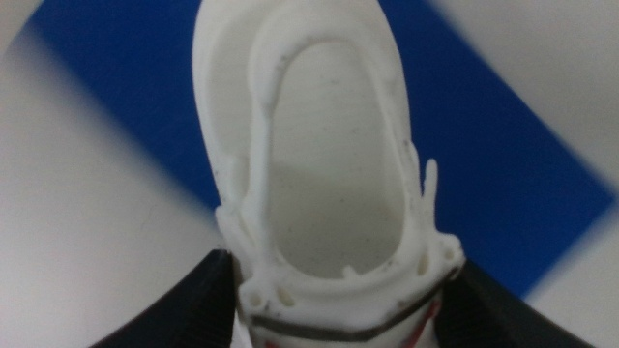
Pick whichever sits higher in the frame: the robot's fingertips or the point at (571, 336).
the robot's fingertips

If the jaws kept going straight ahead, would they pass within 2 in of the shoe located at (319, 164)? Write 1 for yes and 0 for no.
1

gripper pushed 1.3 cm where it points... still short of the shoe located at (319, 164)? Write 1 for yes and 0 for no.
1

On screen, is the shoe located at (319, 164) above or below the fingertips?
above

